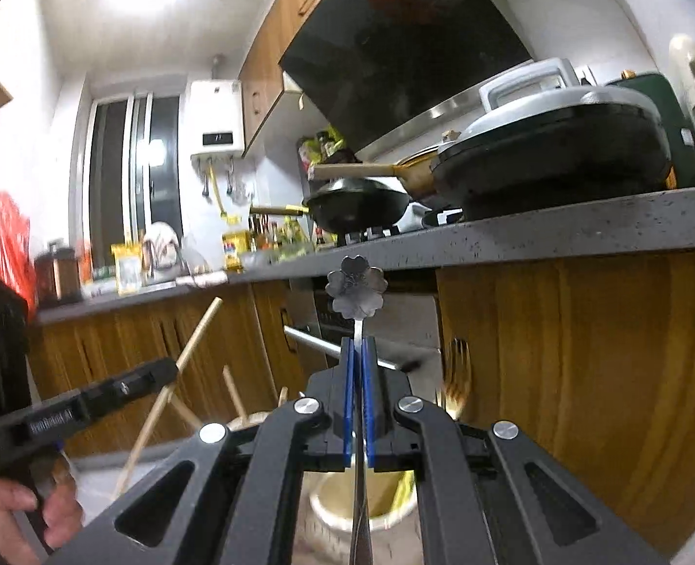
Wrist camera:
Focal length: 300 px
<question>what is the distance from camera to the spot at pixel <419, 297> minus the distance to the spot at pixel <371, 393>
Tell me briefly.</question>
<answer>0.325 m more distance.</answer>
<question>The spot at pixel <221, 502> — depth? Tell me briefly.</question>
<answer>Estimated at 0.053 m.</answer>
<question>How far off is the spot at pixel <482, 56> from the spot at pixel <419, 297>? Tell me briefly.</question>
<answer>Estimated: 0.750 m.</answer>
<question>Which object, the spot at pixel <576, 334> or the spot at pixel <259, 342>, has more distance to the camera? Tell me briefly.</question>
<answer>The spot at pixel <259, 342> is further.</answer>
